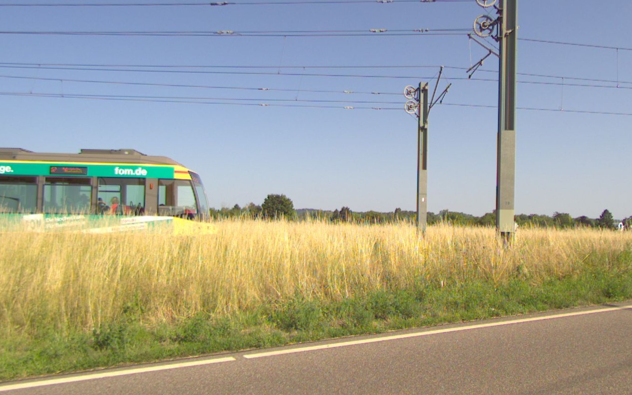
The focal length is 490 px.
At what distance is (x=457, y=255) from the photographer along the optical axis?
32.5ft

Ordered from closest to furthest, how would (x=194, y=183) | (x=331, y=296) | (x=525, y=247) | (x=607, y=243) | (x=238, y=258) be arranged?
(x=331, y=296), (x=238, y=258), (x=525, y=247), (x=607, y=243), (x=194, y=183)

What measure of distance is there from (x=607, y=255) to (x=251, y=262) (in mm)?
8891

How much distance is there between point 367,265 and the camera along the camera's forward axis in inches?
350

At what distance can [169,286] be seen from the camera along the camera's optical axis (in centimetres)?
709

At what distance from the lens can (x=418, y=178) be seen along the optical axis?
70.5 feet

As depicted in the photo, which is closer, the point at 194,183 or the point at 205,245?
the point at 205,245

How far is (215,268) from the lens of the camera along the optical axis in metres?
8.05

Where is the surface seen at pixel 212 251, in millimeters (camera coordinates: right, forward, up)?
(-1773, 8545, -900)

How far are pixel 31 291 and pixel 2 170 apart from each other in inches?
502

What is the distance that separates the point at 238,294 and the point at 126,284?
61.9 inches

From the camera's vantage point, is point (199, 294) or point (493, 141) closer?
point (199, 294)

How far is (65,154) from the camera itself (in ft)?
57.2

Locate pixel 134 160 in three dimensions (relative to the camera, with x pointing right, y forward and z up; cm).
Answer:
(-626, 1737, 122)

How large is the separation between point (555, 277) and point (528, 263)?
600 millimetres

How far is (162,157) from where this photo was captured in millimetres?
17468

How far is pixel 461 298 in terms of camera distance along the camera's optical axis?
7703mm

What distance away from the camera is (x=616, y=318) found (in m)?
6.95

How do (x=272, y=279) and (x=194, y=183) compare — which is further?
(x=194, y=183)

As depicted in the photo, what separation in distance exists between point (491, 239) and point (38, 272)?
8.98m

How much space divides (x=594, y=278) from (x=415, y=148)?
12.9 metres

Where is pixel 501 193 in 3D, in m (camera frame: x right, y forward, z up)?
(4.76, 12.34, 0.09)

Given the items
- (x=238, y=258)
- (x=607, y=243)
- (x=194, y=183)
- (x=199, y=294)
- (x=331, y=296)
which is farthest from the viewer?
(x=194, y=183)
